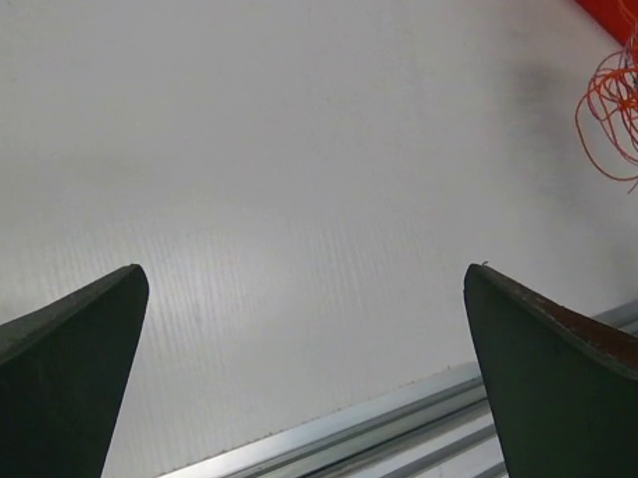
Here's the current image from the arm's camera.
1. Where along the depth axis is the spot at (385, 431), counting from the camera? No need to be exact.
38 centimetres
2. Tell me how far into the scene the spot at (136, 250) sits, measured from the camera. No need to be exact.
30 centimetres
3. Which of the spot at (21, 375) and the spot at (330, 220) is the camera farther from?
the spot at (330, 220)
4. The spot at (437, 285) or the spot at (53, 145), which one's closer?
the spot at (53, 145)
